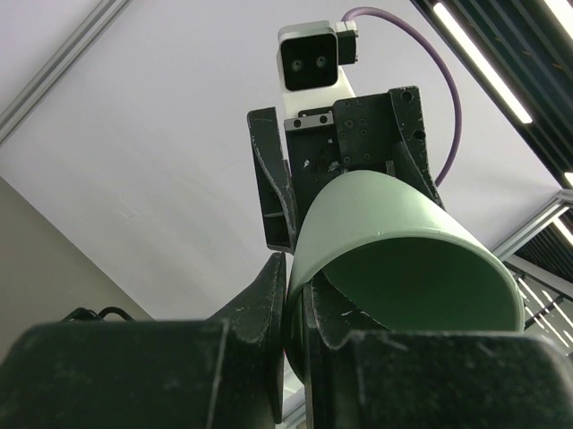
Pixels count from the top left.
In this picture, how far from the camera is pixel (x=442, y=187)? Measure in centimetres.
Approx. 82.9 centimeters.
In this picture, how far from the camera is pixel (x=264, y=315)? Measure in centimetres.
Approx. 8.1 centimeters.
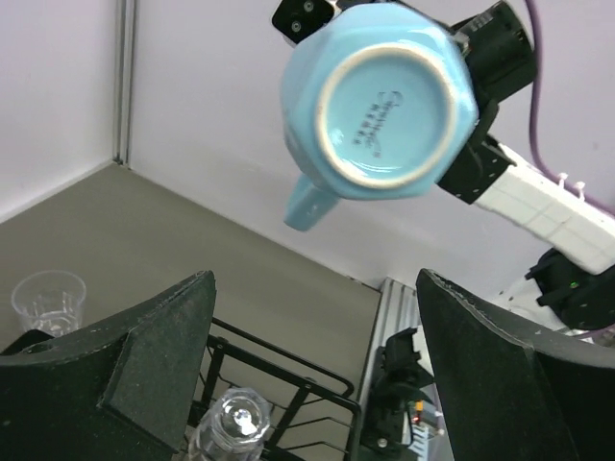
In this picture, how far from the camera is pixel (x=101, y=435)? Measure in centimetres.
Approx. 7.3 centimeters.
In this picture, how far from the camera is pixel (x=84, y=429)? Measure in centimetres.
Approx. 6.8 centimeters.
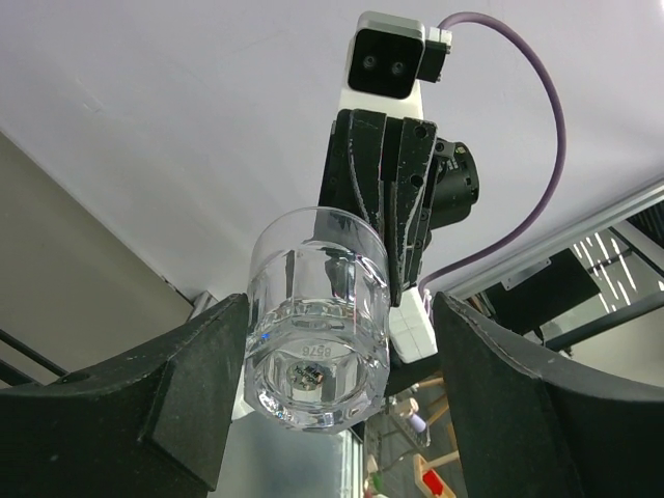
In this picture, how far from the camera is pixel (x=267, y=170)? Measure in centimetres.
Approx. 74.1 centimeters.
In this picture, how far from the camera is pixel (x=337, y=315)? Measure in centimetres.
Approx. 12.6 centimeters.
